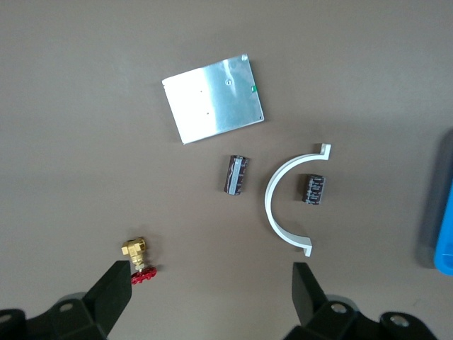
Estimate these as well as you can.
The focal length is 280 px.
Q1. Of the brass fitting and the silver metal plate seen at column 213, row 98, which one is closer to the gripper's fingertips?
A1. silver metal plate

Q2. Based on the photo, which is closer to the gripper's fingertips: the white curved bracket or the electrolytic capacitor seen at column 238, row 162?
A2. electrolytic capacitor

